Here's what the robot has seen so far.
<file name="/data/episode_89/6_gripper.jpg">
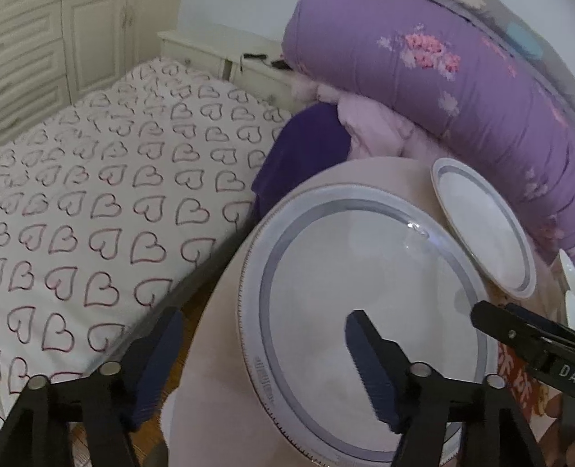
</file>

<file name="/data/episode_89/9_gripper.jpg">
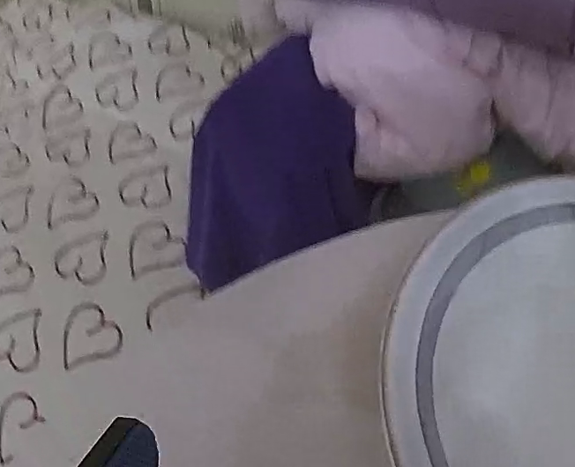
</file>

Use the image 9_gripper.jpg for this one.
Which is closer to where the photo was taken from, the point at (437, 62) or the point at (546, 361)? The point at (546, 361)
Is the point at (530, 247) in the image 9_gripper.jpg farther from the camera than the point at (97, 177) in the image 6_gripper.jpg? Nope
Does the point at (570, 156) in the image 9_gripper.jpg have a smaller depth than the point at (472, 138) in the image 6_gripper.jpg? Yep
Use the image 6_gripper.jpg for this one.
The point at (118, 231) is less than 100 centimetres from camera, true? Yep
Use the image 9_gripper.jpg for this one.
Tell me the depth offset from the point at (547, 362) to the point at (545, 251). ~2.9 centimetres
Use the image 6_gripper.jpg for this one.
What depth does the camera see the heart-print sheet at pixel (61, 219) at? ~47.2 centimetres
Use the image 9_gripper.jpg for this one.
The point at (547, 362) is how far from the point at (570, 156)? ~18.5 centimetres
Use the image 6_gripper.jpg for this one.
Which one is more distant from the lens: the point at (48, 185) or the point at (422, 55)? The point at (48, 185)
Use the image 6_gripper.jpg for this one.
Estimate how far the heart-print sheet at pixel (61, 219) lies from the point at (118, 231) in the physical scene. ~14.9 centimetres
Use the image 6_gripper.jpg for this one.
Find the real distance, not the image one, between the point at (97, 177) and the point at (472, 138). ~77.1 centimetres
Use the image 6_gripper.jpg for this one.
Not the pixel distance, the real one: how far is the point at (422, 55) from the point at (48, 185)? ~80.5 centimetres
